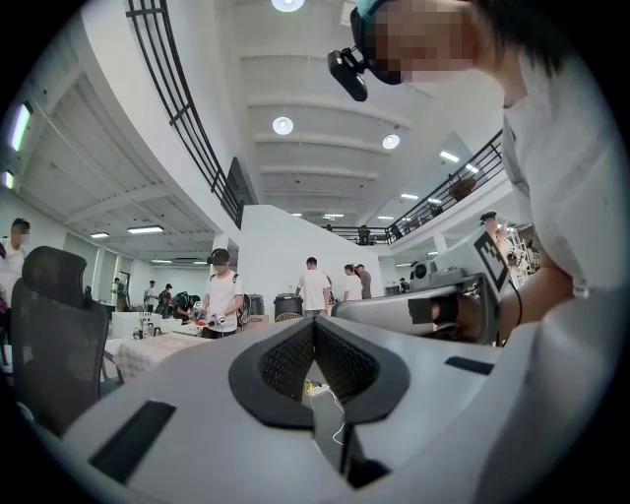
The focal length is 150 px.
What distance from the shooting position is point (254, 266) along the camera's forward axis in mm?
3557

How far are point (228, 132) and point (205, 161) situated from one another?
1623 mm

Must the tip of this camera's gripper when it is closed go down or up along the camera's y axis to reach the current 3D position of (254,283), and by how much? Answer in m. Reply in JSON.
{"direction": "down", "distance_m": 0.787}

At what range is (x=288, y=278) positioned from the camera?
3583 millimetres

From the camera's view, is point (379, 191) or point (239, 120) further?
point (379, 191)

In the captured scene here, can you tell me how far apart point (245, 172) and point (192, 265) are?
3.885 meters

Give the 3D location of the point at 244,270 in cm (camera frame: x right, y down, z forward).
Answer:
(-172.8, 52.2, 349.1)

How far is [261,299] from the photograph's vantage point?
2.990 metres

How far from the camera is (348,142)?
4.364m

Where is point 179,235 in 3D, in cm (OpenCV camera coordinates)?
(-342.1, -34.8, 301.6)

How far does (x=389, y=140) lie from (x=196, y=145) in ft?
16.192

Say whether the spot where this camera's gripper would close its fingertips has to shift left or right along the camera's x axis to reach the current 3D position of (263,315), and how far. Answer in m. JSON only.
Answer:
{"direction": "left", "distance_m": 0.988}

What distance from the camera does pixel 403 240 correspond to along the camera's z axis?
532.1 centimetres

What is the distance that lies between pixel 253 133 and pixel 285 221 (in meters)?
3.119

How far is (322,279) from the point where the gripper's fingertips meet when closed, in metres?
2.934

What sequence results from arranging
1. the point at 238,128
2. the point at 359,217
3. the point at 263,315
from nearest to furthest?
the point at 263,315, the point at 238,128, the point at 359,217

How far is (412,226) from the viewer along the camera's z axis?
17.018ft

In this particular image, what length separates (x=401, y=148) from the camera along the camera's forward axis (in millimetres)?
4166

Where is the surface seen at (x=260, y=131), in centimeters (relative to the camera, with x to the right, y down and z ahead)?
(-167.3, -370.7, 377.6)

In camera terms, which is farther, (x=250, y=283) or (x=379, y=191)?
(x=379, y=191)

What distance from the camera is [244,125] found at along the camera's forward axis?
10.863ft

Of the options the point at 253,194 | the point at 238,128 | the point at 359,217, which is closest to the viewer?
the point at 238,128

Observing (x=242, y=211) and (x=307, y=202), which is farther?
(x=307, y=202)

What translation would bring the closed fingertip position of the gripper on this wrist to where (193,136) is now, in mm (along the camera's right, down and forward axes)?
(-1983, -1914, 1555)

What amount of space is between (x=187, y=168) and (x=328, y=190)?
18.585 feet

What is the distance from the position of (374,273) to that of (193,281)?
6134 mm

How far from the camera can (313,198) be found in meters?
6.838
